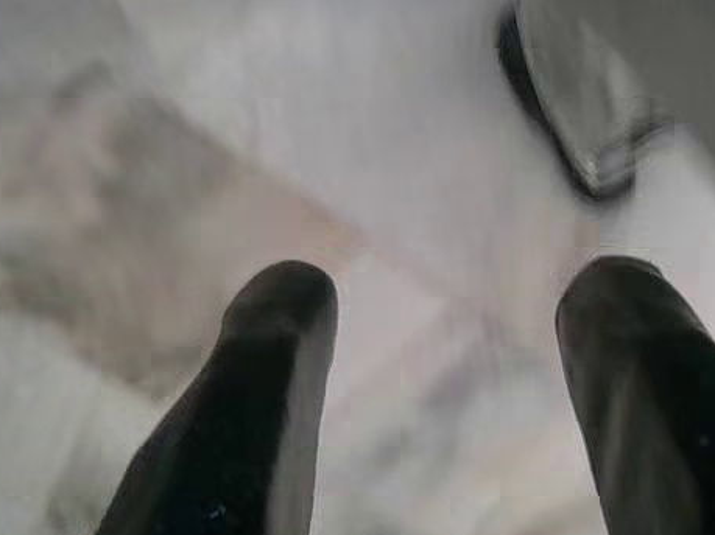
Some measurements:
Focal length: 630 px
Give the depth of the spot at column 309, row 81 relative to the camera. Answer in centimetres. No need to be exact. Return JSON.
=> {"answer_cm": 54}
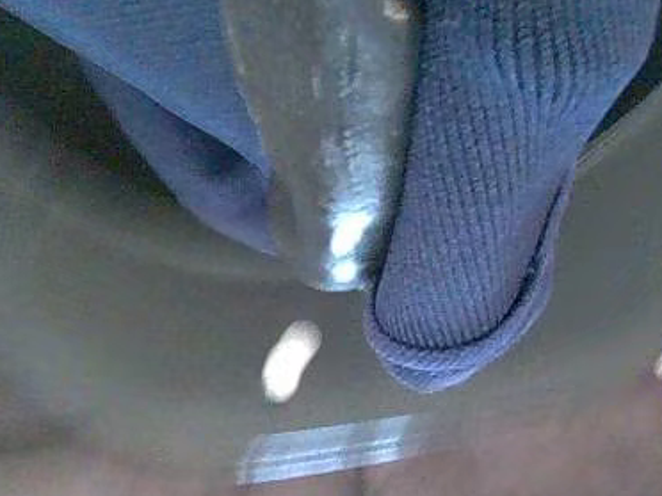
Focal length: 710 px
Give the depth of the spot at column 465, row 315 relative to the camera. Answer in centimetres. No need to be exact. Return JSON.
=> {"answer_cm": 8}
